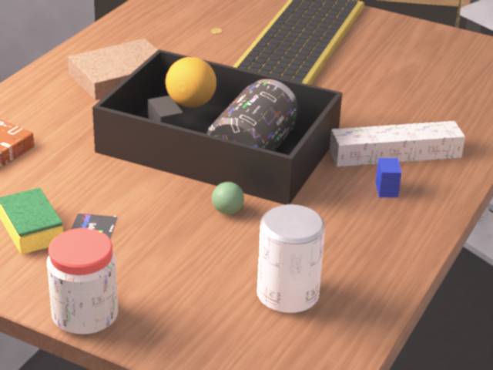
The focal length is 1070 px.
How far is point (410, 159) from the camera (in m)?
1.537
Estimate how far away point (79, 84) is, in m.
1.695
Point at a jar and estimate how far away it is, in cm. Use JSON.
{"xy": [82, 281], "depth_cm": 116.4}
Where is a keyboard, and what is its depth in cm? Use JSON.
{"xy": [300, 38], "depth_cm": 182.0}
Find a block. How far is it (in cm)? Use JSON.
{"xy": [388, 177], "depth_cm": 144.3}
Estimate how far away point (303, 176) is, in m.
1.470
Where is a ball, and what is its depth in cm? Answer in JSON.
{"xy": [228, 198], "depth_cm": 138.9}
